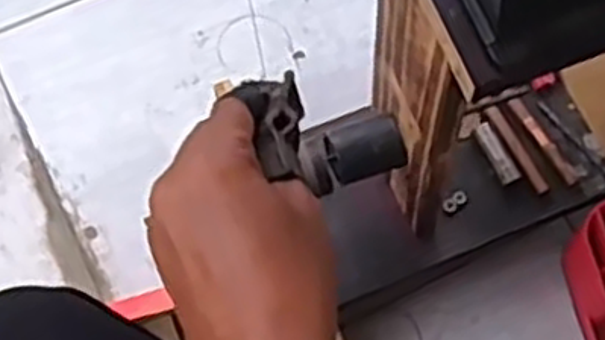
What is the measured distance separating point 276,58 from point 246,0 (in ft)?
0.234

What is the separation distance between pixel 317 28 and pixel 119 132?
21.1cm

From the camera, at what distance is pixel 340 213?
808 millimetres

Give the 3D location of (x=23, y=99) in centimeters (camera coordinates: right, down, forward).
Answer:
(-25.6, -6.5, 95.4)

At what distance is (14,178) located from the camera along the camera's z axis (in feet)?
3.042

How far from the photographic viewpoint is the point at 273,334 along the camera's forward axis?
0.433 metres

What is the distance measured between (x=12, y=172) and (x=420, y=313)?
384 mm

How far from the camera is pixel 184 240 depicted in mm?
456

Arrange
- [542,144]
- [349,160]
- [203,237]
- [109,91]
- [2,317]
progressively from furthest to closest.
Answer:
[109,91]
[542,144]
[349,160]
[2,317]
[203,237]

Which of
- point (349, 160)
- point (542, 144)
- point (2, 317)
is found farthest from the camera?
point (542, 144)

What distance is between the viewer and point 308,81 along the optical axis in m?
0.965

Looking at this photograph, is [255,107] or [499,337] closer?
[255,107]

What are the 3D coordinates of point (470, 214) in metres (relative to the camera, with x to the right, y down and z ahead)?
(0.138, 0.037, 0.830)

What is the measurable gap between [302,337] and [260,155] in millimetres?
97

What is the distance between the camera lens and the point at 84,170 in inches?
36.48

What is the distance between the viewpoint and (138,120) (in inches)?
37.40

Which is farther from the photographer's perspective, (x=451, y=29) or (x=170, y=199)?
(x=451, y=29)

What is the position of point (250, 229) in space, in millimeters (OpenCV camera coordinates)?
(-22, 26, 449)

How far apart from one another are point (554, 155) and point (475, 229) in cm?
9.3

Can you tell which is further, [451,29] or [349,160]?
[349,160]

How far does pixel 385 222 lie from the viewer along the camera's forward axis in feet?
2.672

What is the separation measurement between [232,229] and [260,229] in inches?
0.47

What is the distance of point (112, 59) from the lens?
3.203 feet
